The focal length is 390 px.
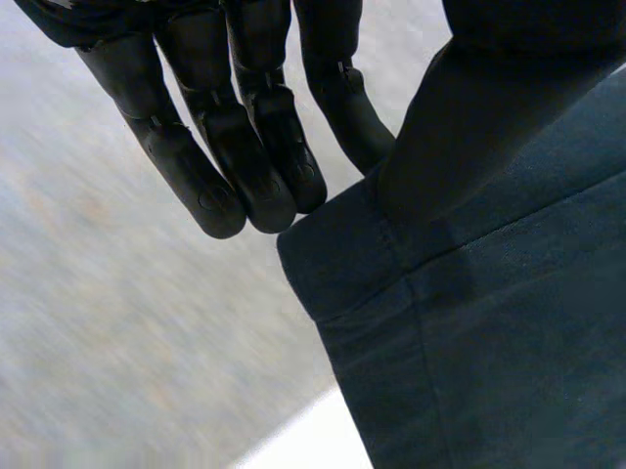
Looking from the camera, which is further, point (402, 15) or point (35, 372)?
point (402, 15)

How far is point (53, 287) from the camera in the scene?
501 millimetres

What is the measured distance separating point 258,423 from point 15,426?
0.996 feet

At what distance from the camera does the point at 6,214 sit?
49.8 cm

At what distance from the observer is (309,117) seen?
24.03 inches

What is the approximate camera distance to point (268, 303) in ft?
1.853

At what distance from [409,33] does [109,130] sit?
520 millimetres

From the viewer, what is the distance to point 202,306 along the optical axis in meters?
0.541

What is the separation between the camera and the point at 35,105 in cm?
51.8

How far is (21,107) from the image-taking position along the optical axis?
0.514 metres

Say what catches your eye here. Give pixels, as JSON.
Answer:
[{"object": "garment", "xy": [490, 322]}]

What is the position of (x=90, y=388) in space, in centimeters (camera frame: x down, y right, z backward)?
(19.8, -29.3, -49.9)

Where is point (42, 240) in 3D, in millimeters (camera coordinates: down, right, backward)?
(4, -359, -504)

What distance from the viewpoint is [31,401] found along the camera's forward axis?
0.482 meters

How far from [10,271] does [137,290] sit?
0.517 feet

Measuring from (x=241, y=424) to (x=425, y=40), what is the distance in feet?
2.299
